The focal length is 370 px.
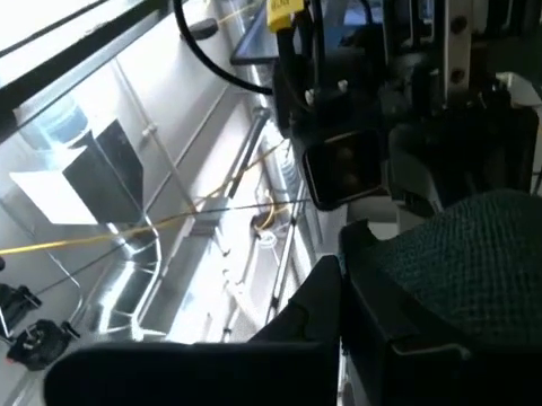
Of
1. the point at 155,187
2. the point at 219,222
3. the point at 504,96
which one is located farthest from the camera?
the point at 219,222

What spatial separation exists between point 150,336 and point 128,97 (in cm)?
189.7

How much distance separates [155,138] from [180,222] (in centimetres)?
84.6

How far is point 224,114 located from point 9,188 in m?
2.89

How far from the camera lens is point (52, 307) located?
226.4 centimetres

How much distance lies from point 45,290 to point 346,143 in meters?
2.48

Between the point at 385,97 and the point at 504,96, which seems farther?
the point at 385,97

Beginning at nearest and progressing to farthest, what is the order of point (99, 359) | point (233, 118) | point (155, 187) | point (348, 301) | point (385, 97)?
point (99, 359) < point (348, 301) < point (385, 97) < point (155, 187) < point (233, 118)

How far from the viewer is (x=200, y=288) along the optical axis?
11.221 ft

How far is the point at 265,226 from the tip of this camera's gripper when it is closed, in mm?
4999

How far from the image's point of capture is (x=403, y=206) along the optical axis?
0.19 metres

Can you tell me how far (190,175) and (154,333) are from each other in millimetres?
1648

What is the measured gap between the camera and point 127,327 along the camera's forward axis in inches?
96.08

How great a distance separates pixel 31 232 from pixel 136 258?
60.8 cm

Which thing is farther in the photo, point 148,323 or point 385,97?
point 148,323

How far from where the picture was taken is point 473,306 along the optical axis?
7.9 cm

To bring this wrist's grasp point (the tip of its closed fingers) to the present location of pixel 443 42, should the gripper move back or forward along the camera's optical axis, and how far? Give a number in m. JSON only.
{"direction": "forward", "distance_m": 0.036}

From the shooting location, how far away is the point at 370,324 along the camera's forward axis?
0.07 m

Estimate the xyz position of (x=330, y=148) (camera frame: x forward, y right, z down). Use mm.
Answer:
(195, 32, -29)

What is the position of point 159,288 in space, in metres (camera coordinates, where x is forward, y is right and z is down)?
(3.236, -0.946, 0.733)

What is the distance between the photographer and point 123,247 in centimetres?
250.5

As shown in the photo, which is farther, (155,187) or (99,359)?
(155,187)

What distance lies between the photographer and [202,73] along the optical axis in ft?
13.81

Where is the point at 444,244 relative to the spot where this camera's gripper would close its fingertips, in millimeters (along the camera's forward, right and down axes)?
(-12, 26, -9)

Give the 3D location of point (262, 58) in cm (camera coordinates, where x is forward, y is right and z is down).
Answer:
(83.9, -1.8, -33.0)

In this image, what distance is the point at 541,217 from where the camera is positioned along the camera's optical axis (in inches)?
3.57

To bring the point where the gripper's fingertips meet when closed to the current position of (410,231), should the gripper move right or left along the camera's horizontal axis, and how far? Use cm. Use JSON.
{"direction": "right", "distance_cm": 2.2}
